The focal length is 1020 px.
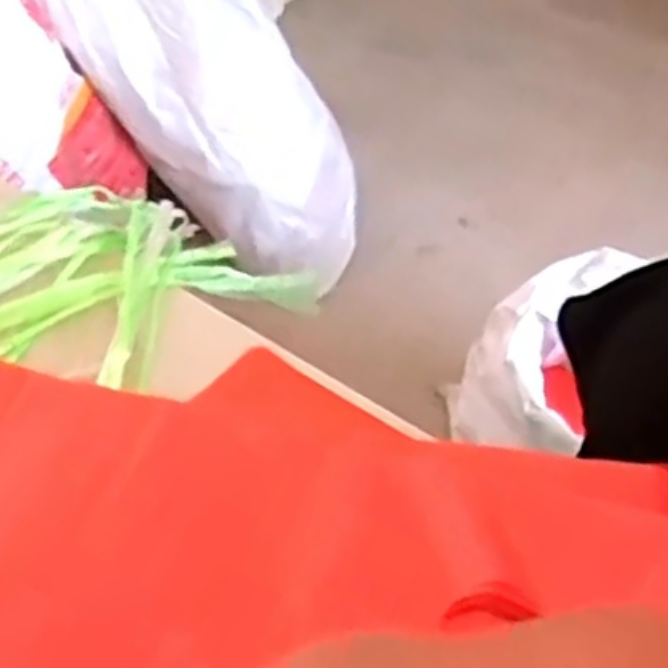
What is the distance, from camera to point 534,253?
1.379m

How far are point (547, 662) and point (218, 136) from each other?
3.155ft

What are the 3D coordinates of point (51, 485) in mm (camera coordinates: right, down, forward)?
(-152, 81, 553)

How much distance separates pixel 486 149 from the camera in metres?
1.549

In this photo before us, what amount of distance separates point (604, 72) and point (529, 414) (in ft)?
3.112

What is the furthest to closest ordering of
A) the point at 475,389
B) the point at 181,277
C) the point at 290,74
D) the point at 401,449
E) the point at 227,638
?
the point at 290,74 > the point at 475,389 > the point at 181,277 > the point at 401,449 > the point at 227,638

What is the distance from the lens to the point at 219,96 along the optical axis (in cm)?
118.7

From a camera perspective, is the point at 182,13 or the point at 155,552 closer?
the point at 155,552

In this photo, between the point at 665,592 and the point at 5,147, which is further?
the point at 5,147

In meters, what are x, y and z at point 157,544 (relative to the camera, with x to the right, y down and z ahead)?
(-0.090, 0.107, 0.523)

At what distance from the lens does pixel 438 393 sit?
1.206 meters

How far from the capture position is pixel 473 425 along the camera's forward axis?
0.919 metres

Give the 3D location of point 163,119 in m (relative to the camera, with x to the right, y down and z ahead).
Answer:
(-0.201, -0.255, 1.200)

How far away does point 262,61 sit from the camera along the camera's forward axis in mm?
1190

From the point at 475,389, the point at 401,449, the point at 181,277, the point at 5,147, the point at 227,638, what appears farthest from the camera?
the point at 5,147

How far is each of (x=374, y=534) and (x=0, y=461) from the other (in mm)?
209

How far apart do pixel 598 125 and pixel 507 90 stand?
0.154m

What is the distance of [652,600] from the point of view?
0.492m

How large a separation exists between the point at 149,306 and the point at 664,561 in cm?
36.8

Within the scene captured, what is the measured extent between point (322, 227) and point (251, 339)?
0.629 m

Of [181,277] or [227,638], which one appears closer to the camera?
[227,638]

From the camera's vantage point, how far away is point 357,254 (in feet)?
4.383

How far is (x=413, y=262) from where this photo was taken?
135.3cm
